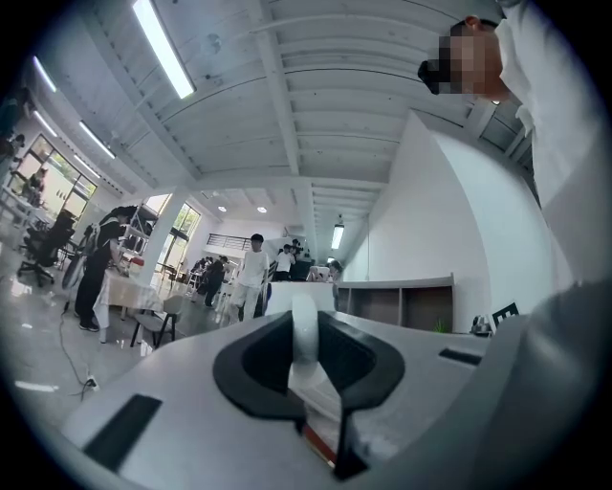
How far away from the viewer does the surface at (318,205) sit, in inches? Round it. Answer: about 111 inches
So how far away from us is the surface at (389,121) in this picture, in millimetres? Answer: about 1144 millimetres
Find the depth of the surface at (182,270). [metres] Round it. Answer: about 4.53 metres
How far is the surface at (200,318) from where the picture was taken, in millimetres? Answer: about 2370 millimetres
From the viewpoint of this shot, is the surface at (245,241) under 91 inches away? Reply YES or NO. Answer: NO
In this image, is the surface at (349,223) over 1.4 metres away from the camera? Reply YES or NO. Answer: YES
